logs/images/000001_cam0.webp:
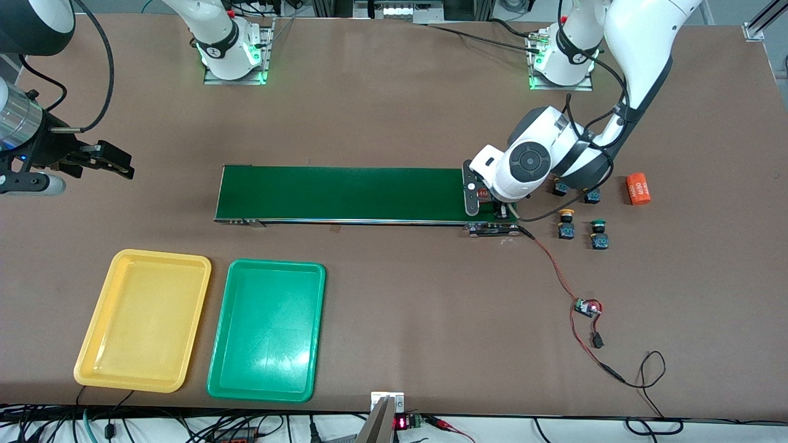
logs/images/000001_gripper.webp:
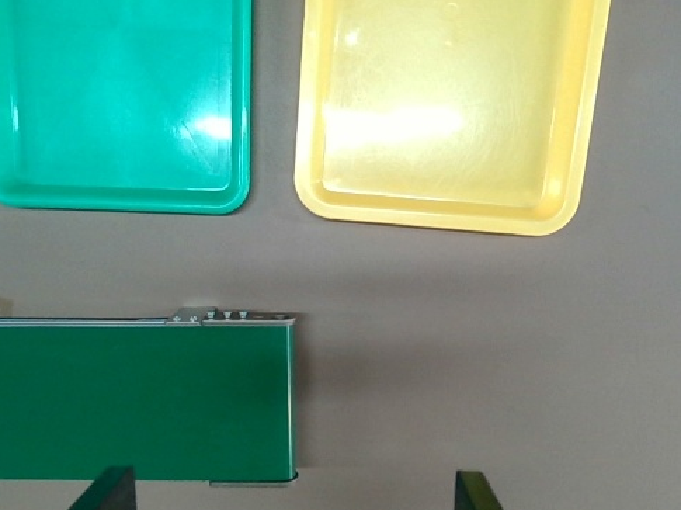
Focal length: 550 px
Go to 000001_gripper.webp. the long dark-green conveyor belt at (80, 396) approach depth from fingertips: 12.7in
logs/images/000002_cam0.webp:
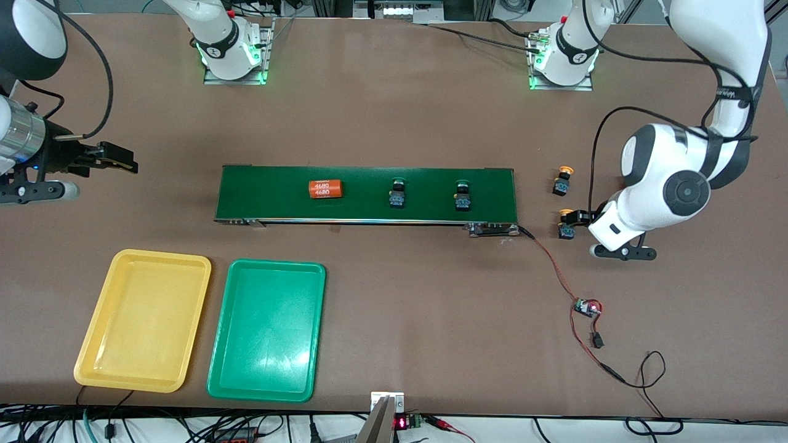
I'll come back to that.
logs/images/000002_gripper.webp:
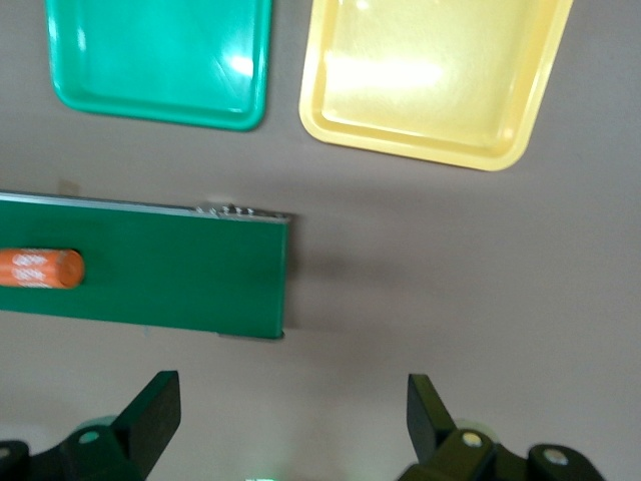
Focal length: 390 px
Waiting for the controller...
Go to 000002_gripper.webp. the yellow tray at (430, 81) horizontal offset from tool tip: Right: 5.5in
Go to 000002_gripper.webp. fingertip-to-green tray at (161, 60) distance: 17.6in
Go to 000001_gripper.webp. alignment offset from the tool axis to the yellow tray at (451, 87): Right: 4.8in, up: 8.1in
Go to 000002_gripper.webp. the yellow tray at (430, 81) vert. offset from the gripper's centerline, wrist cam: Up: 8.4in
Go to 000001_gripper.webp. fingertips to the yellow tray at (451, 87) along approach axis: 14.7in
